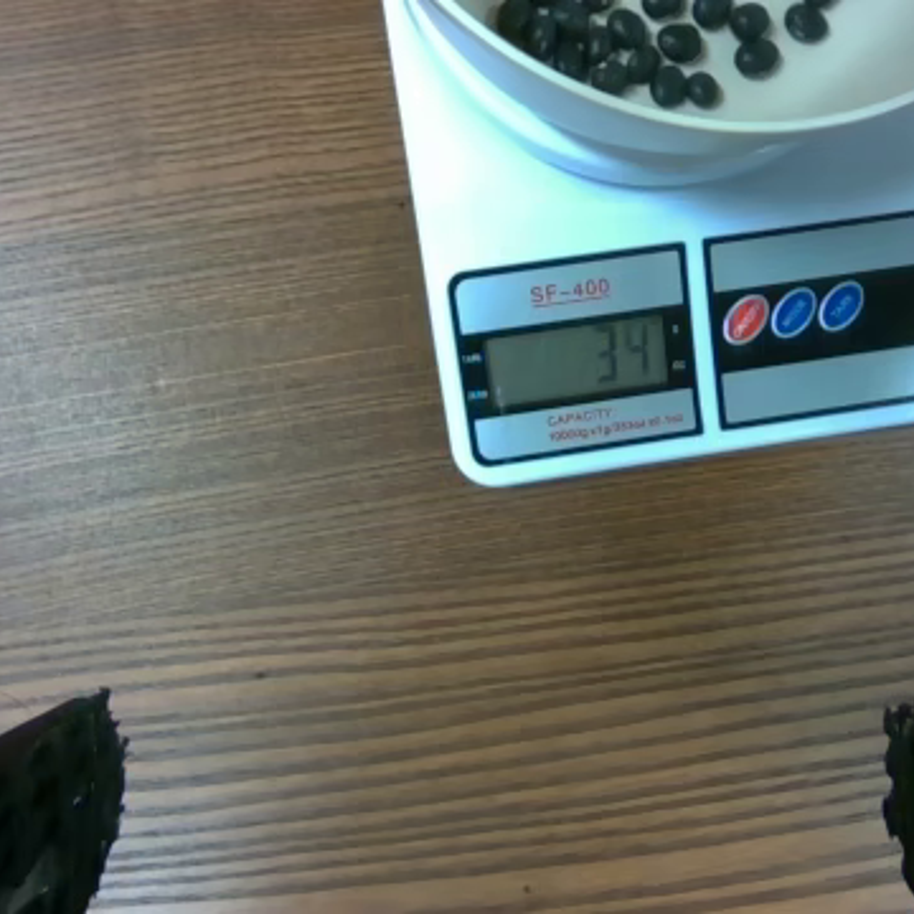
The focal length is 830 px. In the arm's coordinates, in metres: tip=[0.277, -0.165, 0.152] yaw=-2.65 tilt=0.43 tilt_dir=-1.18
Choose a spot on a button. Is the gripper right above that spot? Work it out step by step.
Button: pixel (844, 300)
Where the gripper would land: (491, 551)
Gap right in the image ≈ 0.101 m
Gap up in the image ≈ 0.077 m
Image right, in the arm's axes = (cos(yaw), sin(yaw)) = (cos(-2.65), sin(-2.65)) = (-0.882, -0.472)
Image up, in the arm's axes = (-sin(yaw), cos(yaw)) = (0.472, -0.882)
Move = gap right × image right + gap up × image up = 0.101 × (-0.882, -0.472) + 0.077 × (0.472, -0.882) = (-0.053, -0.116) m
New position = tip + move = (0.277, -0.165) + (-0.053, -0.116) = (0.224, -0.281) m
Length of the move = √((-0.053)² + (-0.116)²) = 0.128 m
Lined up (within 0.02 m)? 0.128 ≥ 0.02, so no
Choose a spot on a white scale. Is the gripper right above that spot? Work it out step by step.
White scale: pixel (704, 318)
Where the gripper would land: (491, 551)
Gap right in the image ≈ 0.060 m
Gap up in the image ≈ 0.071 m
Image right, in the arm's axes = (cos(yaw), sin(yaw)) = (cos(-2.65), sin(-2.65)) = (-0.882, -0.472)
Image up, in the arm's axes = (-sin(yaw), cos(yaw)) = (0.472, -0.882)
Move = gap right × image right + gap up × image up = 0.060 × (-0.882, -0.472) + 0.071 × (0.472, -0.882) = (-0.019, -0.091) m
New position = tip + move = (0.277, -0.165) + (-0.019, -0.091) = (0.258, -0.256) m
Length of the move = √((-0.019)² + (-0.091)²) = 0.093 m
Lined up (within 0.02 m)? 0.093 ≥ 0.02, so no
